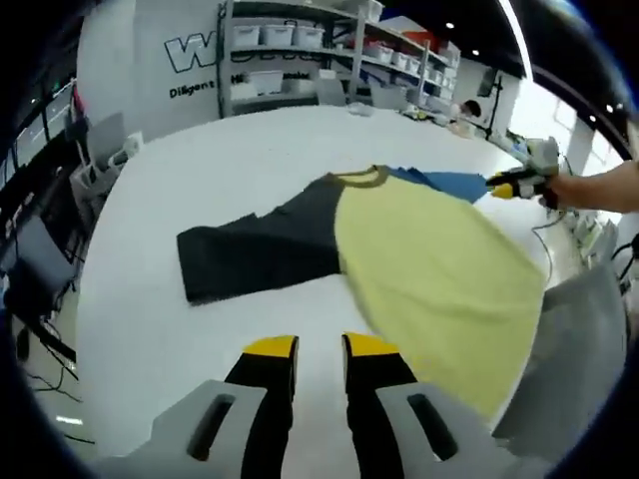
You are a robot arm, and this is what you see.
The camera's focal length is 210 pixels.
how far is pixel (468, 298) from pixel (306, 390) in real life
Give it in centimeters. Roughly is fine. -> I'd say 22 cm.
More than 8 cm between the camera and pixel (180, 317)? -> Yes
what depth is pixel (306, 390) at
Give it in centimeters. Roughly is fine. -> Depth: 14 cm.
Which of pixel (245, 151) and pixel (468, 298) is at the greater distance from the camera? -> pixel (245, 151)
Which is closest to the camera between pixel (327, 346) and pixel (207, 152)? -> It looks like pixel (327, 346) is nearer.
